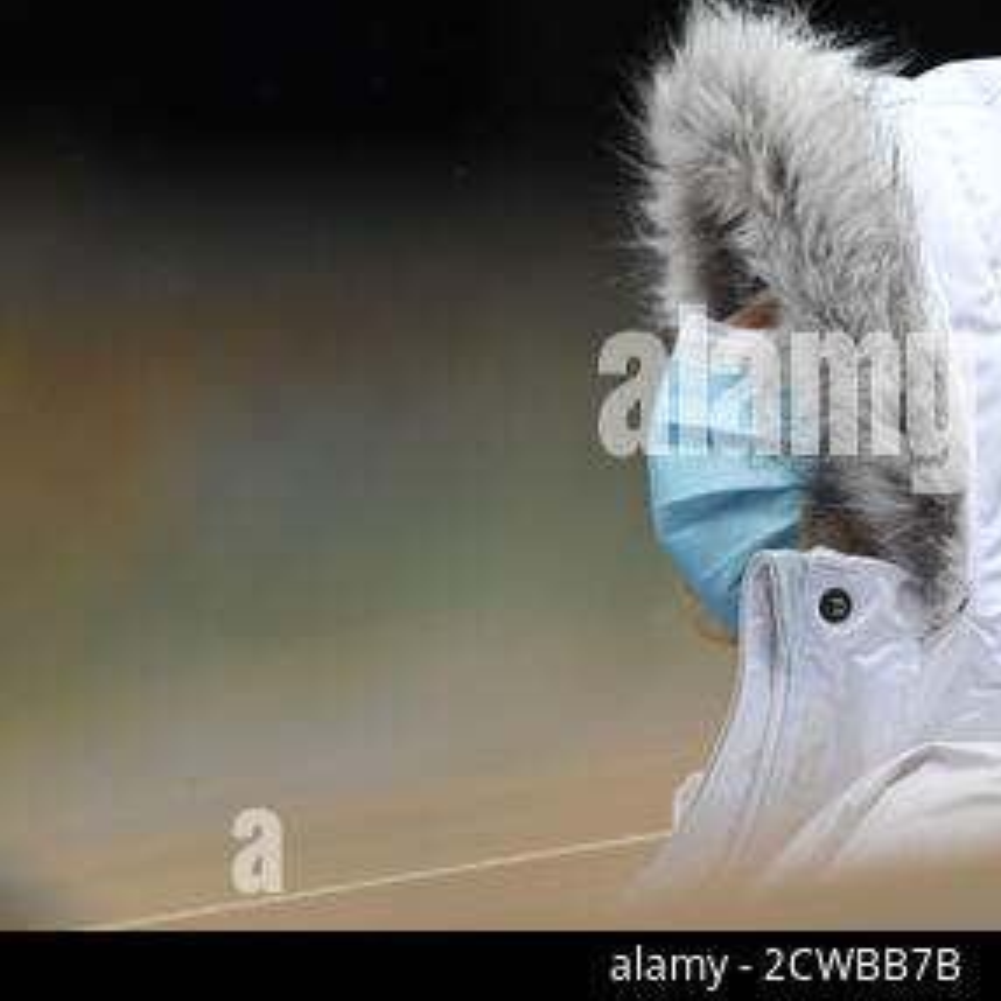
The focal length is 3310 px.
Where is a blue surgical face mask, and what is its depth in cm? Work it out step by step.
Location: (719, 463)
Edges: (715, 323), (729, 628)
Size in pixels = √((729 − 715)² + (628 − 323)²) = 305 px
Actual size ≈ 13.4 cm
Depth = focal length × actual size / size in pixels = 3310 × 13.4 / 305 = 145.4 cm
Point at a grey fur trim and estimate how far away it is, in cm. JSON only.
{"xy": [792, 232], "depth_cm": 139.3}
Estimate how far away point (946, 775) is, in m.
1.337
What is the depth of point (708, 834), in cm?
140.0
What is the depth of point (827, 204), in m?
1.379
